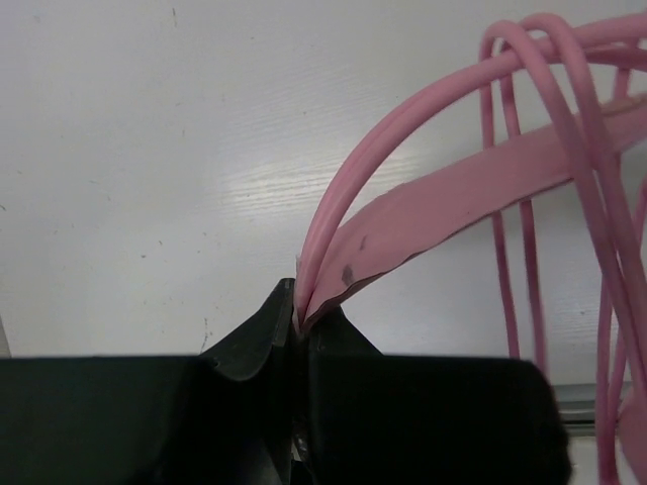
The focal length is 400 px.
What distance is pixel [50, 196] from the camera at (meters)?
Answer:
~0.417 meters
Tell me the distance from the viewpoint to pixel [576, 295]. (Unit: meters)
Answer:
~0.314 meters
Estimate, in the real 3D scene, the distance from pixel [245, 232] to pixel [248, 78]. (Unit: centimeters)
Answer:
~13.8 centimeters
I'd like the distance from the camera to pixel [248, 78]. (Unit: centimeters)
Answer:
~35.0 centimeters
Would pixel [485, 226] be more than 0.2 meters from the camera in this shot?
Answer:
yes
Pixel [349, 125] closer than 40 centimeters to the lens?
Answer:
yes
